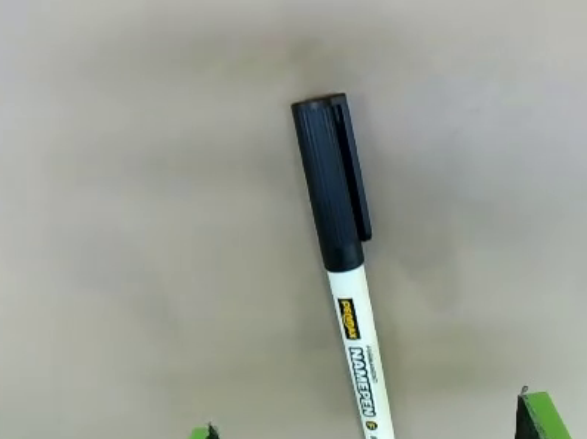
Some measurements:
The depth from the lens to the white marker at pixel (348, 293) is 6.4 inches.
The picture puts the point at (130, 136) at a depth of 6.4 inches.
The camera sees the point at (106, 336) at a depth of 7.1 inches.
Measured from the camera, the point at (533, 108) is 5.9 inches away.
